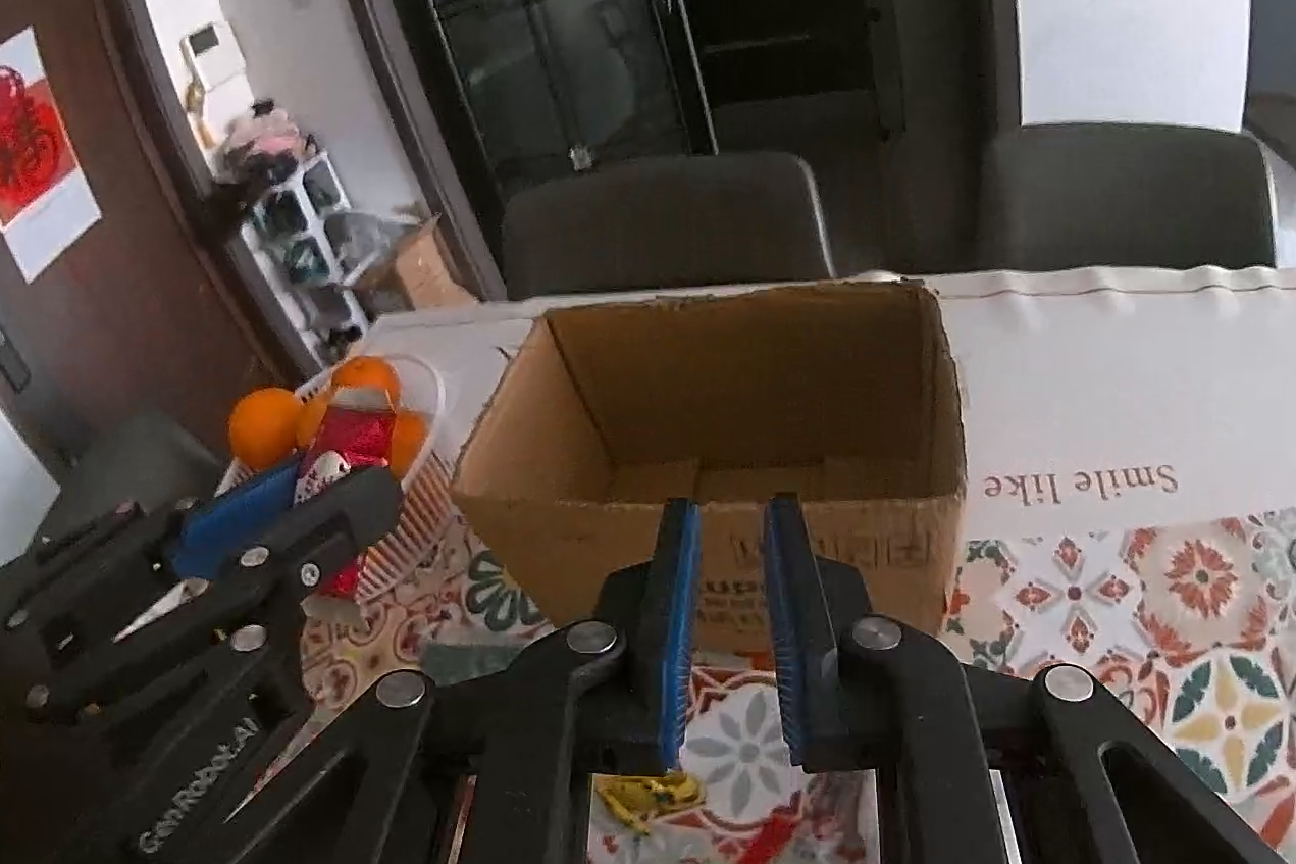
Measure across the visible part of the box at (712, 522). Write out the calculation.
Real size: about 20.2 cm
Endpoints: (693, 295), (723, 651)
Apparent size = sqrt((723 - 693)^2 + (651 - 295)^2) = 357 px
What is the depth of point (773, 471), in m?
0.428
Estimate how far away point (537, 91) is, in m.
1.490
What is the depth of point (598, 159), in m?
1.593
